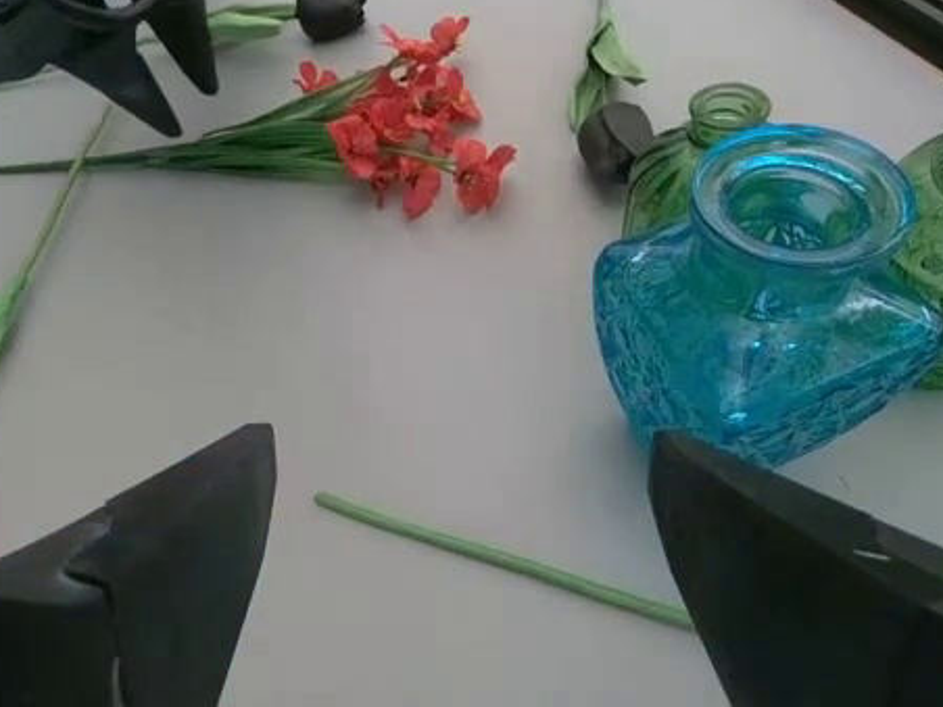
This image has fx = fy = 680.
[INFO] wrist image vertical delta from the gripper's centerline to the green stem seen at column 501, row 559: 11 cm down
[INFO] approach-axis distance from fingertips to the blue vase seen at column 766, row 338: 6 cm
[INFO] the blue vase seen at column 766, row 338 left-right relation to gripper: Right
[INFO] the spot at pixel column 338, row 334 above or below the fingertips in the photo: Above
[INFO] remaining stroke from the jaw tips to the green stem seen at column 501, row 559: 11 cm
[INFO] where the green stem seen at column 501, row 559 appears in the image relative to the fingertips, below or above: Below
